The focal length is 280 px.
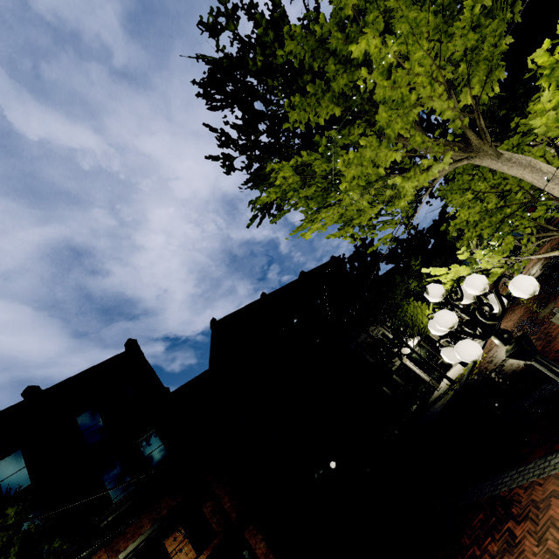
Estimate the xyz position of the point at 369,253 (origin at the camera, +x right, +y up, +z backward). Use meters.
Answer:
(6.18, 1.76, -19.09)

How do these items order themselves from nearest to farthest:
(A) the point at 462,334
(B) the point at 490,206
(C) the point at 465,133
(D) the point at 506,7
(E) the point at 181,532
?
(A) the point at 462,334 < (D) the point at 506,7 < (C) the point at 465,133 < (B) the point at 490,206 < (E) the point at 181,532

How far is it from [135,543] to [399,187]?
16.3m

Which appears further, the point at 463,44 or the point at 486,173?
the point at 486,173

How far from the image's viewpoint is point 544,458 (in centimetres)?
628

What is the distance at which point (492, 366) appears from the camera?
14281 millimetres

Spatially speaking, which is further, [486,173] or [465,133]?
[486,173]

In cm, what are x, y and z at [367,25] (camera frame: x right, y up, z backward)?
(122, 351, -387)

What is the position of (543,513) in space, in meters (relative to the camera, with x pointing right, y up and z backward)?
(4.94, -4.37, -5.23)

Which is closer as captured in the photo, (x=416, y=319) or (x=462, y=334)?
(x=462, y=334)

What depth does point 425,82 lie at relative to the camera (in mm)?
3654

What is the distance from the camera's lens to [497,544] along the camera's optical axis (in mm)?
5621

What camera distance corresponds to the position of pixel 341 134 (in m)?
4.60

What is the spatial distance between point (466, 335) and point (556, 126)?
2294mm

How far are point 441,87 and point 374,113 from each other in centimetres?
98

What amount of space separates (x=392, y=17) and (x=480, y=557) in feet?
32.3

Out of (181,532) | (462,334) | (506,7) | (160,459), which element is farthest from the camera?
(160,459)

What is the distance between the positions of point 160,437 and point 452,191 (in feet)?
55.1

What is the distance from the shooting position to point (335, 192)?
16.3 ft

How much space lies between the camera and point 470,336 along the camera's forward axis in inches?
123

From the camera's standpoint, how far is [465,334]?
123 inches

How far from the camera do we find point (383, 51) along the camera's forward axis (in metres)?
3.53

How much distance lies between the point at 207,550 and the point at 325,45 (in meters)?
17.4
